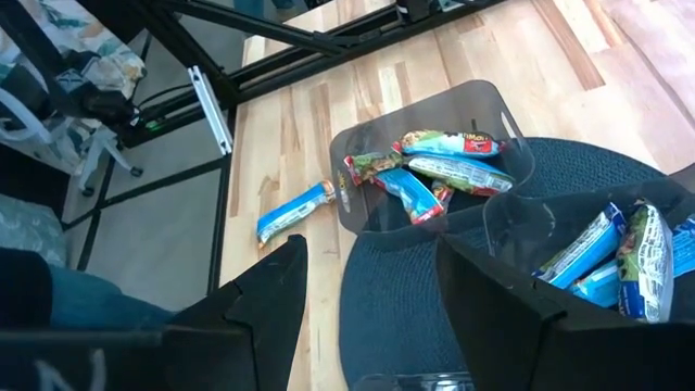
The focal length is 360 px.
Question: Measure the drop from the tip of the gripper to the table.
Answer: Roughly 29.4 centimetres.

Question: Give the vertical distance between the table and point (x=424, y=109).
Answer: Roughly 6.7 centimetres.

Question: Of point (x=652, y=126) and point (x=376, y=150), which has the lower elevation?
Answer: Point (x=652, y=126).

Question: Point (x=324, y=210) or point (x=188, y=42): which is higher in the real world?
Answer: Point (x=188, y=42).

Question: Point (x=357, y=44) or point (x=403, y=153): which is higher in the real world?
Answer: Point (x=403, y=153).

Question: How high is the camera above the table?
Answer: Roughly 39.6 centimetres.

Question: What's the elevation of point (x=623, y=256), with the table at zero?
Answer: Roughly 4.0 centimetres.

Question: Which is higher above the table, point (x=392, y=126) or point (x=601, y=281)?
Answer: Point (x=392, y=126).

